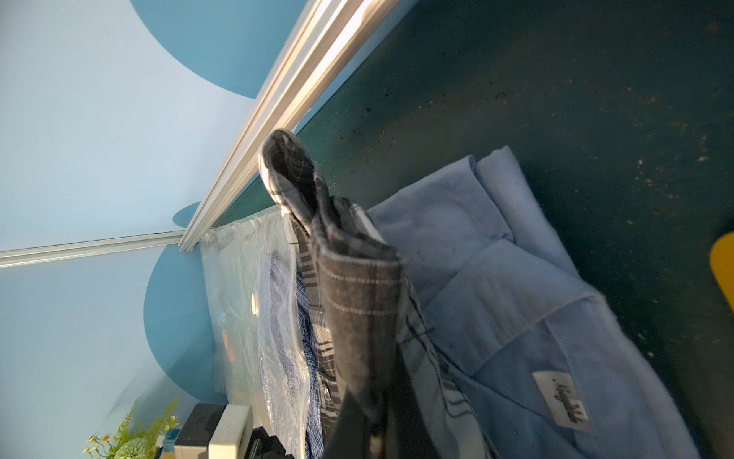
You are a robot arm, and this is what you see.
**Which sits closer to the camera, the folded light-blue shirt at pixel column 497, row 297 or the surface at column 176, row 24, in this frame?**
the folded light-blue shirt at pixel column 497, row 297

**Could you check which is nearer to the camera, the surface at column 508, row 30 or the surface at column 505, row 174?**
the surface at column 505, row 174

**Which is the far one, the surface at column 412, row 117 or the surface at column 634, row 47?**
the surface at column 412, row 117

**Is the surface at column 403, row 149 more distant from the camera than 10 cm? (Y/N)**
Y

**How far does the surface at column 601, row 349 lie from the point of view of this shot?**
approximately 11.3 cm

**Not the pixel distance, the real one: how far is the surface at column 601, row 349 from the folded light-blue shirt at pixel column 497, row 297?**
approximately 4.7 cm

